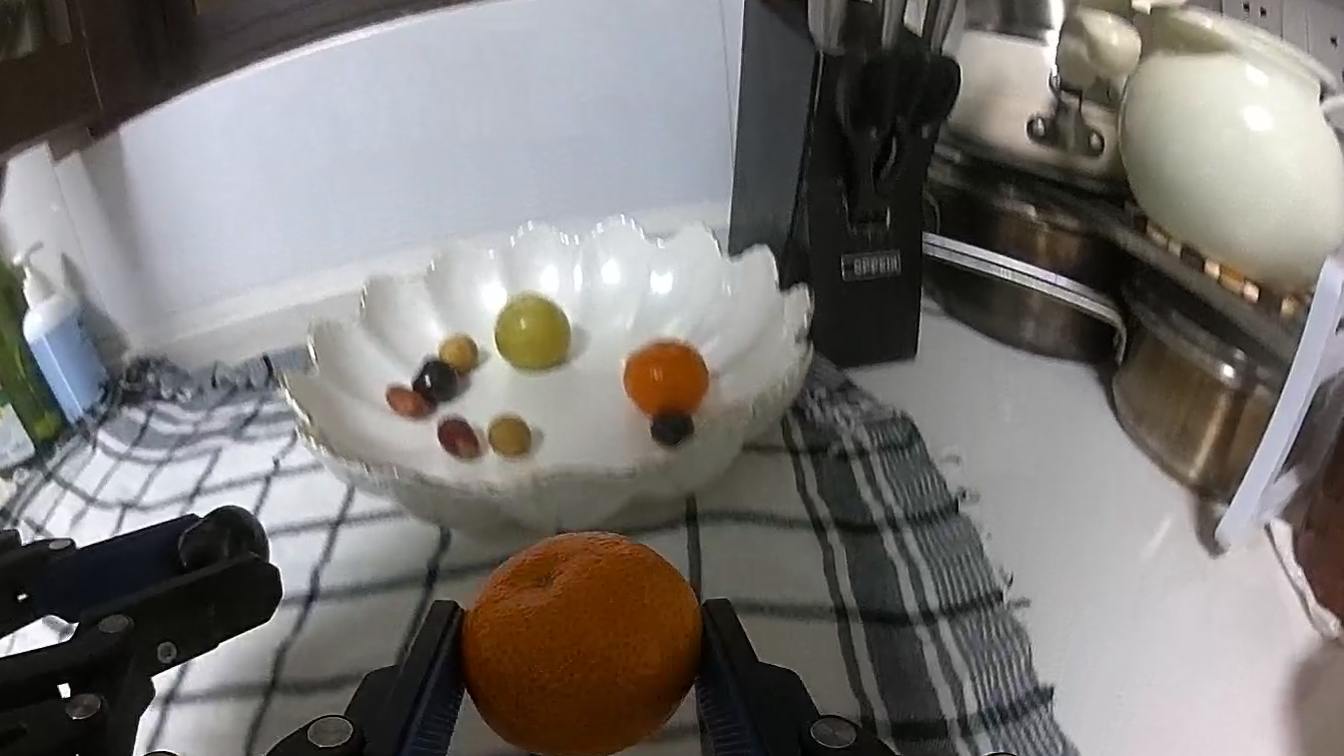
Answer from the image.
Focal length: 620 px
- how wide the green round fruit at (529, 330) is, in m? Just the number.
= 0.048
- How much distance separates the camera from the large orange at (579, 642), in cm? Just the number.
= 9.8
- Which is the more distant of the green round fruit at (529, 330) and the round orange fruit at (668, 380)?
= green round fruit
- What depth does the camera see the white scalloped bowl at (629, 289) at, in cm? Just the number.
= 41.0
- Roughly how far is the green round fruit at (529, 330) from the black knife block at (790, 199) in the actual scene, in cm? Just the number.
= 17.4
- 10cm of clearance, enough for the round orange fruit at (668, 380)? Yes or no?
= yes
